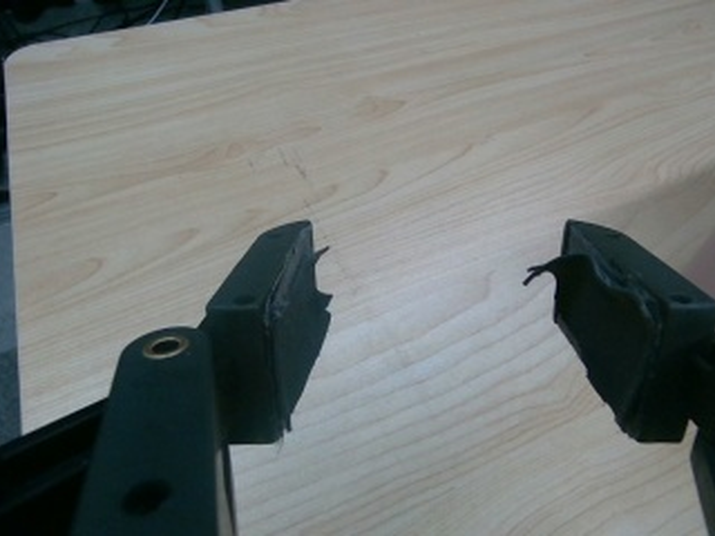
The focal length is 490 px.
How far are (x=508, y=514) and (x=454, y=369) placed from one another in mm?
64

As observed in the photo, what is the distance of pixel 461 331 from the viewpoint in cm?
23.5

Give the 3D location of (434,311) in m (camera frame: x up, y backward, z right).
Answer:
(-0.022, -0.242, 0.039)

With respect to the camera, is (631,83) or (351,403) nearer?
(351,403)

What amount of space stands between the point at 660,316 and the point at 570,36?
0.422m

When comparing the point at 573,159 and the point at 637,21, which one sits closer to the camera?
the point at 573,159

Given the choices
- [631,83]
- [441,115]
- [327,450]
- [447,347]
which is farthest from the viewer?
[631,83]

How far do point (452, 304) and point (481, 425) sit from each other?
0.206ft

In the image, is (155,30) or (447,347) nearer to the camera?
(447,347)

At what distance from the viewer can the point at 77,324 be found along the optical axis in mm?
244

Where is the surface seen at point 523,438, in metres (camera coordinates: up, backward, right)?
(-0.074, -0.202, 0.072)

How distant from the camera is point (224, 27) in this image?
1.369ft

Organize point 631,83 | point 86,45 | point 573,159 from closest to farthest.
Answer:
point 573,159
point 631,83
point 86,45

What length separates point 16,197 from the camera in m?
0.299

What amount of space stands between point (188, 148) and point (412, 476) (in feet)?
0.797

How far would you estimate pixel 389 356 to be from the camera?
22.8cm

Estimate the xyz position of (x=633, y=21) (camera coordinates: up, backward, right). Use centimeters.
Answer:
(23.0, -42.6, 25.7)

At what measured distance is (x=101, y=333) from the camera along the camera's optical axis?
241mm

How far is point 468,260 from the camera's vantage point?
0.857 ft

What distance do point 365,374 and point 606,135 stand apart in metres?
0.245

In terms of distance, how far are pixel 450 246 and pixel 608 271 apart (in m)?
0.181

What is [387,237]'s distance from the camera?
273mm

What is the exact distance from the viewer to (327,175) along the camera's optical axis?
11.99 inches
